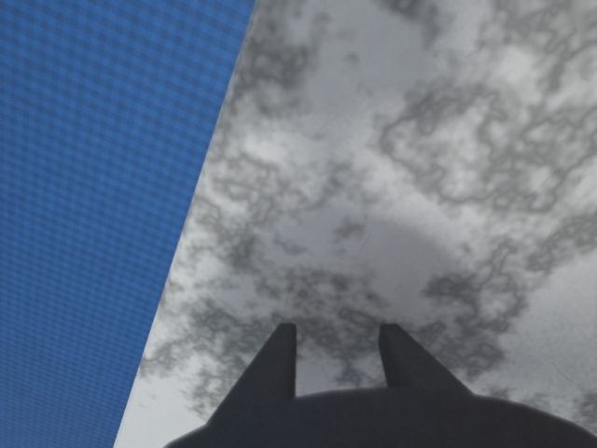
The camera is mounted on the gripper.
Is the spot at pixel column 136, row 207 further away from the camera than the spot at pixel column 524, row 250? -> Yes.
What's the straight distance from the spot at pixel column 524, row 250 over to the spot at pixel column 256, row 226? A rough figure will do. Reply in plain English. -> They're about 69 millimetres apart.
what is distance of the spot at pixel column 256, row 226 to the camera
A rough figure will do. Reply in plain English. -> 90 millimetres from the camera.
